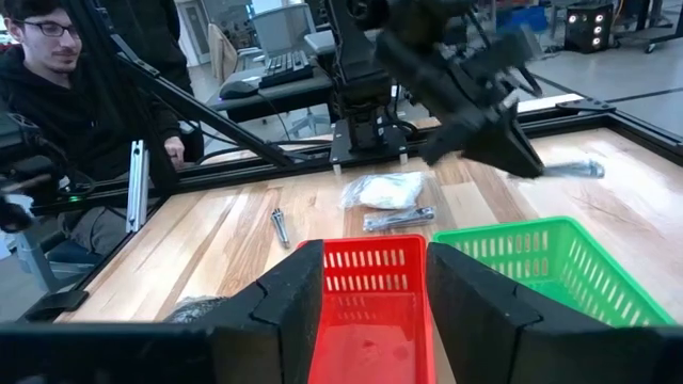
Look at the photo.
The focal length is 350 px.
To tow the green basket located at 541,251 toward the nearer side edge of the picture, do you pull it left?
A. yes
B. no
B

The green basket located at 541,251 lands on which side, left or right, if the image is flipped side-to-side?
A. left
B. right
A

